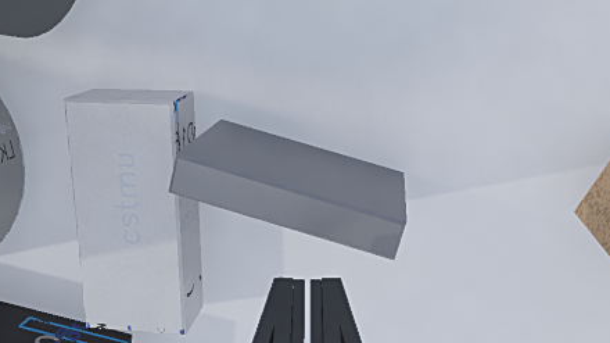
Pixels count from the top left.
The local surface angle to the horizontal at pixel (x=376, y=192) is 90°.
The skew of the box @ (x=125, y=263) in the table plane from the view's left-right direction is 90°.
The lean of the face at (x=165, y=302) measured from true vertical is 90°.
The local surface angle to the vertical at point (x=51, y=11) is 0°.
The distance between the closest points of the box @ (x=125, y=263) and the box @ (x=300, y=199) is 0.005 m.
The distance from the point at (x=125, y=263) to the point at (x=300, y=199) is 0.061 m.
